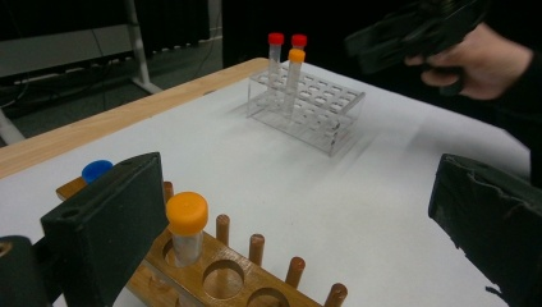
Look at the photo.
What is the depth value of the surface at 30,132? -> Somewhere near 53.2 in.
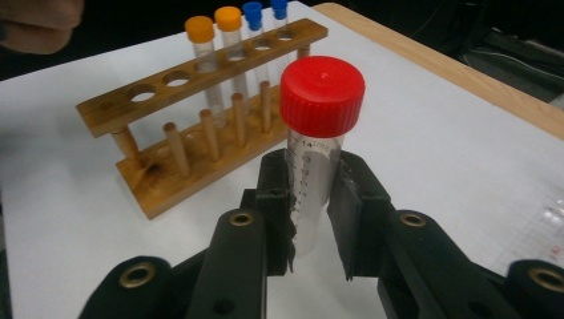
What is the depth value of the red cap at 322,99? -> Somewhere near 2.2 in.
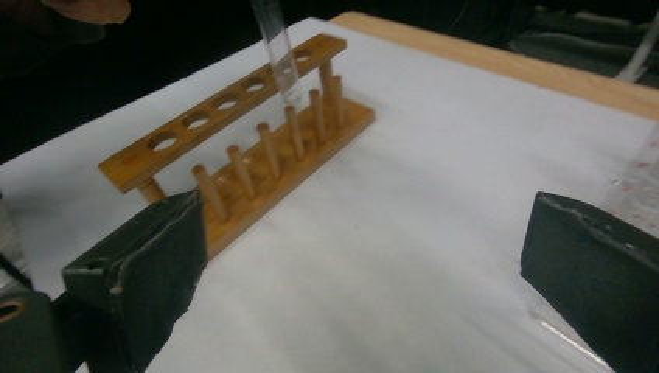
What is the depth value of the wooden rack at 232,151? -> Somewhere near 9.9 in.
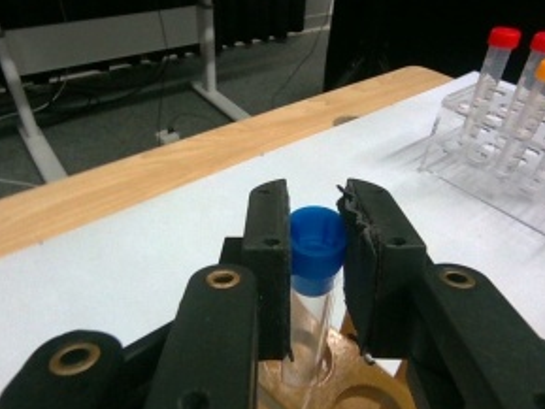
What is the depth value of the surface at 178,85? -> Somewhere near 77.3 in.
